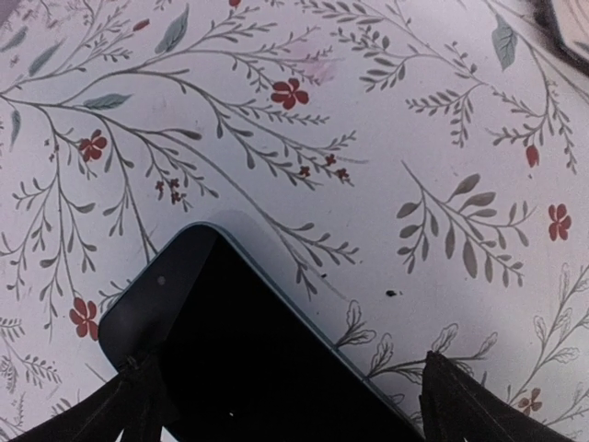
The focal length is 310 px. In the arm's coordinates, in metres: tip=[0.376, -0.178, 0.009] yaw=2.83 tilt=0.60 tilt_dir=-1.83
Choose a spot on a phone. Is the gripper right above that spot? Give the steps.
Phone: at (250, 368)
Spot straight below the gripper: (292, 372)
Gap right in the image ≈ -0.014 m
Gap up in the image ≈ 0.002 m
Image right, in the arm's axes = (cos(yaw), sin(yaw)) = (cos(2.83), sin(2.83)) = (-0.952, 0.307)
Image up, in the arm's axes = (-sin(yaw), cos(yaw)) = (-0.307, -0.952)
Move = gap right × image right + gap up × image up = -0.014 × (-0.952, 0.307) + 0.002 × (-0.307, -0.952) = (0.013, -0.006) m
Goal = tip + move = (0.376, -0.178) + (0.013, -0.006) = (0.389, -0.184) m
Length of the move = √(0.013² + (-0.006)²) = 0.014 m
Lined up (within 0.02 m)? 0.014 < 0.02, so yes
